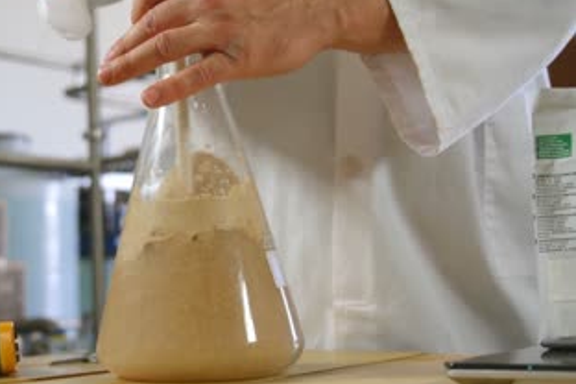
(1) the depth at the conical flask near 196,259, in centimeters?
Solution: Approximately 112 centimeters.
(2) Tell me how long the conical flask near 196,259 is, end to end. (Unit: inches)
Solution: Approximately 10 inches.
